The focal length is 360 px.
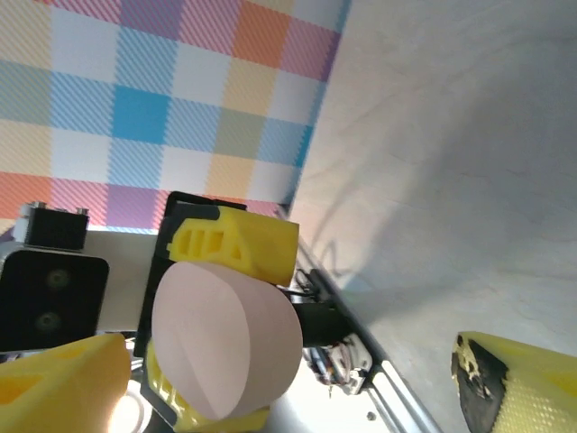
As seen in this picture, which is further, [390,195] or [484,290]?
[390,195]

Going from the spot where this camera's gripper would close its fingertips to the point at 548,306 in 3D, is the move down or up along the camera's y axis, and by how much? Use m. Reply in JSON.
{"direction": "down", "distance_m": 0.032}

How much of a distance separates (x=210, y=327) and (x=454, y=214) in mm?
317

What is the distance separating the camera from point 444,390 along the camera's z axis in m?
0.345

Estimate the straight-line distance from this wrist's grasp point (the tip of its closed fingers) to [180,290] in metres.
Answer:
0.045

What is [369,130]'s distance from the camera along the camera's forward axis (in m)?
0.494

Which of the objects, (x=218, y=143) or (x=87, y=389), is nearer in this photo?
(x=87, y=389)

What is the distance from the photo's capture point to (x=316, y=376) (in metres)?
0.555

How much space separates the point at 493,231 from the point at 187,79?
0.512 meters

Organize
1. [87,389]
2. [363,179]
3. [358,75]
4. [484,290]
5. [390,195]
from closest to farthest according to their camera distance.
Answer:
[87,389], [484,290], [390,195], [363,179], [358,75]

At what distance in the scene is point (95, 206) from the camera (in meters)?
0.645

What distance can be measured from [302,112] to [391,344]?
45.7 centimetres

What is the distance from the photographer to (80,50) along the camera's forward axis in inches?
20.84

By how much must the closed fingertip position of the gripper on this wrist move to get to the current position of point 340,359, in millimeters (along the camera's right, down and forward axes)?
(76, 162, 398)

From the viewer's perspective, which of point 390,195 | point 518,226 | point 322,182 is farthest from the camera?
point 322,182

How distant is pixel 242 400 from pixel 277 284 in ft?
0.138

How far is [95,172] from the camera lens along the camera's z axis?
61.9 centimetres

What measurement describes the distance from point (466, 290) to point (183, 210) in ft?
0.945

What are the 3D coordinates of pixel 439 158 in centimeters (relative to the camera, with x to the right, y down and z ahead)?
(16.6, -6.3, 37.7)

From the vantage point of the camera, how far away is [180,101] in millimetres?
609

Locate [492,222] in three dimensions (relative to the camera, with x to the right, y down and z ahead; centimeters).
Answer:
(18.6, 0.4, 31.4)

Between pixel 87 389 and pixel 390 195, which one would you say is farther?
pixel 390 195

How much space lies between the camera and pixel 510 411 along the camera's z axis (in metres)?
0.070

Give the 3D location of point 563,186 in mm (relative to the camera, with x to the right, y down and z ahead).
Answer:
(211, -24, 265)

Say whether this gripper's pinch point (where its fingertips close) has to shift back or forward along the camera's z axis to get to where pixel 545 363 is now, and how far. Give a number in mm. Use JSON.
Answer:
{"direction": "back", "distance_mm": 22}

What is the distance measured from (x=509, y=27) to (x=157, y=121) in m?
0.516

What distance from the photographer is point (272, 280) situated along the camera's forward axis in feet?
0.398
